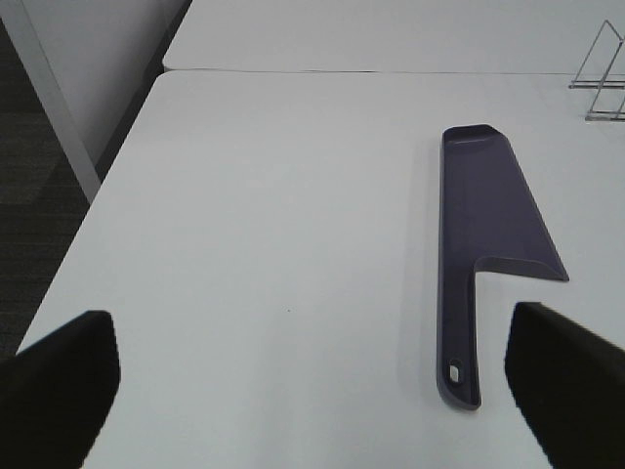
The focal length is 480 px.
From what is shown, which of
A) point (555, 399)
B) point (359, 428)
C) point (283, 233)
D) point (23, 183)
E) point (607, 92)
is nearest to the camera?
point (555, 399)

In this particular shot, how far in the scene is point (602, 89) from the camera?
2.111 feet

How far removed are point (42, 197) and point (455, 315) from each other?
5.075 feet

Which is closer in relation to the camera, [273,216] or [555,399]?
[555,399]

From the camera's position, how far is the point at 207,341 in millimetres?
414

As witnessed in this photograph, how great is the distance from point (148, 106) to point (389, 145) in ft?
1.032

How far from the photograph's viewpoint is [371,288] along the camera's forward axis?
447 mm

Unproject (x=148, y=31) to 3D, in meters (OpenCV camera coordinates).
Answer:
(-0.257, -0.288, 0.772)

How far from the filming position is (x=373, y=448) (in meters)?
0.356

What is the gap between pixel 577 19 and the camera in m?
0.765

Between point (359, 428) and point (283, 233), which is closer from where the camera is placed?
point (359, 428)

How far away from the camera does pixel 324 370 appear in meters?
0.396

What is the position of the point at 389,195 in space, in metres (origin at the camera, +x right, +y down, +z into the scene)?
(0.085, -0.019, 0.524)

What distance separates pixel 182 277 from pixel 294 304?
0.363 ft

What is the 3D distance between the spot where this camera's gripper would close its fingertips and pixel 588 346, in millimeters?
60

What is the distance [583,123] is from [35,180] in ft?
5.389

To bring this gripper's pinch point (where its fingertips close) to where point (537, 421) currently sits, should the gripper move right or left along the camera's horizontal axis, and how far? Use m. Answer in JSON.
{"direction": "right", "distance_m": 0.051}

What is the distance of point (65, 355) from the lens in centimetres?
9.6

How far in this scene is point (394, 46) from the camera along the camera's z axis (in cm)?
71.9

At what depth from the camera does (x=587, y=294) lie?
44.3 cm

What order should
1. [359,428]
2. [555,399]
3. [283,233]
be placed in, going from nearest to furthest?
1. [555,399]
2. [359,428]
3. [283,233]

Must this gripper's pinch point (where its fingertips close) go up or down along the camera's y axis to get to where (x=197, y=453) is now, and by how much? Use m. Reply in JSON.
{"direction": "down", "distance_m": 0.144}

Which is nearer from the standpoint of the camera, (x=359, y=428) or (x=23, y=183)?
(x=359, y=428)

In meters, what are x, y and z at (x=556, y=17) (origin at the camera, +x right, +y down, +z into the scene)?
(0.387, -0.309, 0.768)

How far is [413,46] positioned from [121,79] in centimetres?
42.3

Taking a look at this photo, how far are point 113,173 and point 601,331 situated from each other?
51.3 cm

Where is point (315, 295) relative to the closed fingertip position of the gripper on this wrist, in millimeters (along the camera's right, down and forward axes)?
(5, 44, 322)
